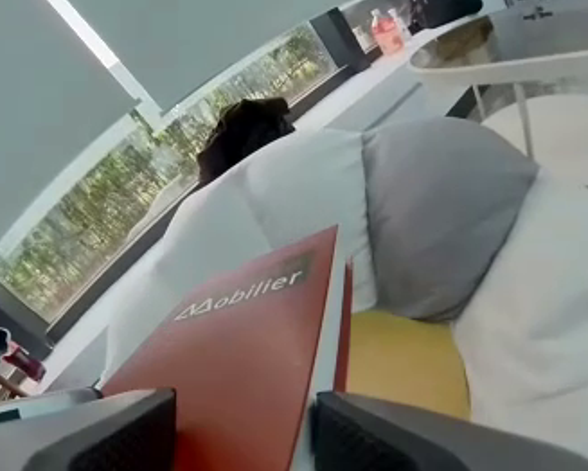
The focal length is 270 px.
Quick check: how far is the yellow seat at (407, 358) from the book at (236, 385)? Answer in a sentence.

A straight line from the yellow seat at (407, 358) to the book at (236, 385) would be 32.4 cm long.

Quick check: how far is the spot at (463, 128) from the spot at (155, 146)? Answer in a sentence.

A straight line from the spot at (463, 128) to the spot at (155, 146) would be 90.6 cm long.

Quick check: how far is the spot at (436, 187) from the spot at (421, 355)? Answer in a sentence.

A straight line from the spot at (436, 187) to the spot at (421, 355) would be 22.4 cm long.

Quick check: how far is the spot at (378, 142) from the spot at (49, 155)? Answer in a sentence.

A straight line from the spot at (378, 142) to the spot at (49, 155) would be 80.4 cm long.

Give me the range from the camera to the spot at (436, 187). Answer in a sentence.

The depth of the spot at (436, 187) is 35.9 cm.

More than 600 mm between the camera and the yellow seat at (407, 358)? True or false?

false

